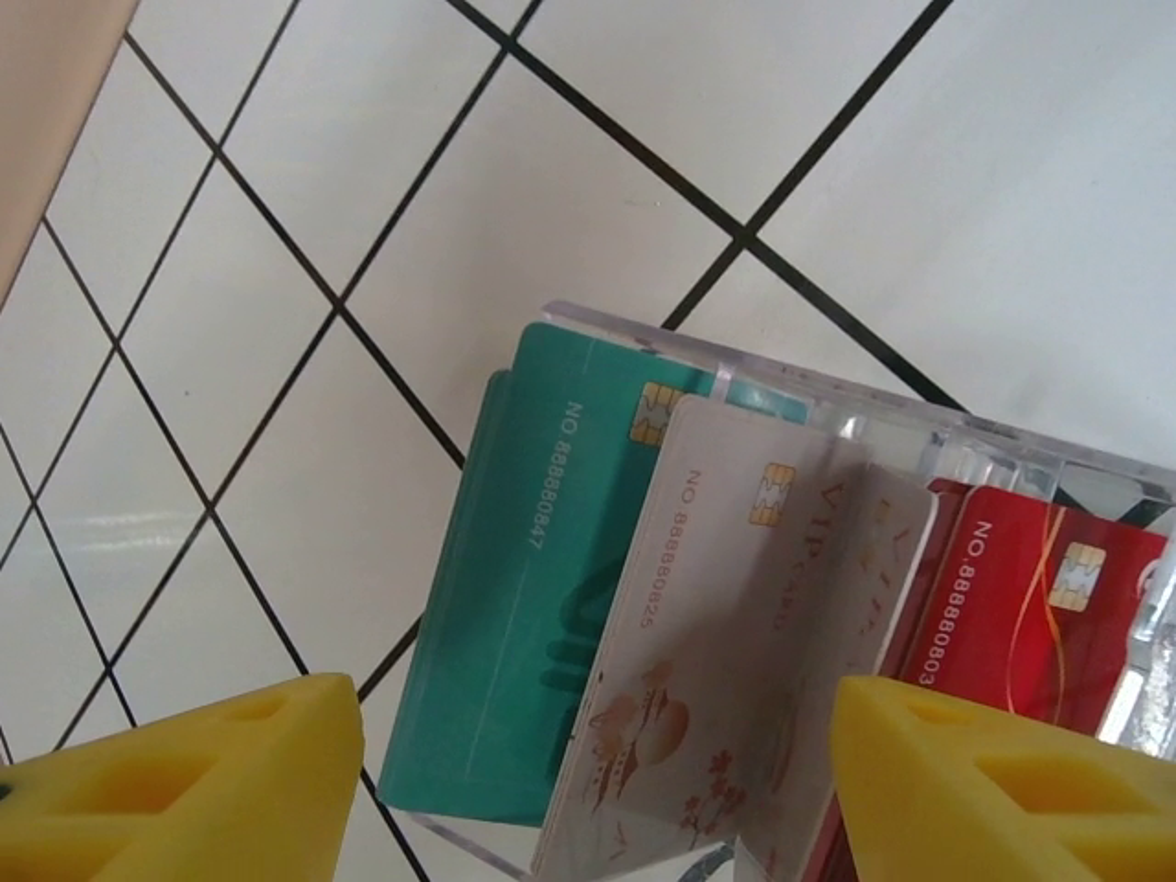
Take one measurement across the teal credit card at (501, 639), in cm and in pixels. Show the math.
True size: about 9.3 cm
Endpoints: (433, 813), (616, 346)
Size in pixels = sqrt((616 - 433)^2 + (813 - 346)^2) = 502 px
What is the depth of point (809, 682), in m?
0.120
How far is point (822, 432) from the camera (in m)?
0.114
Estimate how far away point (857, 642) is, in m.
0.112
